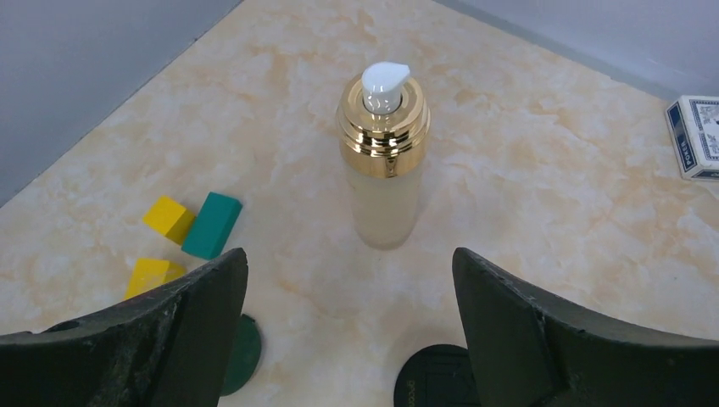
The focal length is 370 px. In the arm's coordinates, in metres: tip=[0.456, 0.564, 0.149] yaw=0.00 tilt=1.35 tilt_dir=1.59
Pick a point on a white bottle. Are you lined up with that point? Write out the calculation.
White bottle: pixel (382, 110)
Spot straight below the gripper: (364, 315)
Offset right in the picture: about 0.014 m
Offset up in the picture: about 0.049 m
Picture right, in the arm's axes = (cos(yaw), sin(yaw)) = (cos(0.00), sin(0.00)) = (1.000, 0.000)
Picture up, in the arm's axes = (-sin(yaw), cos(yaw)) = (0.000, 1.000)
Move = offset right * picture right + offset up * picture up = 0.014 * (1.000, 0.000) + 0.049 * (0.000, 1.000) = (0.014, 0.049) m
New position = tip + move = (0.456, 0.564) + (0.014, 0.049) = (0.470, 0.613) m
Distance to move = sqrt(0.014^2 + 0.049^2) = 0.051 m
Lined up (within 0.02 m)? 0.051 >= 0.02, so no
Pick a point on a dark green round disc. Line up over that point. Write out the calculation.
Dark green round disc: pixel (246, 354)
Spot straight below the gripper: (364, 315)
Offset right in the picture: about -0.078 m
Offset up in the picture: about -0.026 m
Picture right, in the arm's axes = (cos(yaw), sin(yaw)) = (cos(0.00), sin(0.00)) = (1.000, 0.000)
Picture up, in the arm's axes = (-sin(yaw), cos(yaw)) = (0.000, 1.000)
Move = offset right * picture right + offset up * picture up = -0.078 * (1.000, 0.000) + (-0.026) * (0.000, 1.000) = (-0.078, -0.026) m
New position = tip + move = (0.456, 0.564) + (-0.078, -0.026) = (0.378, 0.538) m
Distance to move = sqrt((-0.078)^2 + (-0.026)^2) = 0.082 m
Lined up before moving (within 0.02 m)? 0.082 >= 0.02, so no
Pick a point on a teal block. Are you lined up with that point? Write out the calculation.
Teal block: pixel (208, 235)
Spot straight below the gripper: (364, 315)
Offset right in the picture: about -0.116 m
Offset up in the picture: about 0.055 m
Picture right, in the arm's axes = (cos(yaw), sin(yaw)) = (cos(0.00), sin(0.00)) = (1.000, 0.000)
Picture up, in the arm's axes = (-sin(yaw), cos(yaw)) = (0.000, 1.000)
Move = offset right * picture right + offset up * picture up = -0.116 * (1.000, 0.000) + 0.055 * (0.000, 1.000) = (-0.116, 0.055) m
New position = tip + move = (0.456, 0.564) + (-0.116, 0.055) = (0.340, 0.619) m
Distance to move = sqrt((-0.116)^2 + 0.055^2) = 0.128 m
Lined up (within 0.02 m)? 0.128 >= 0.02, so no
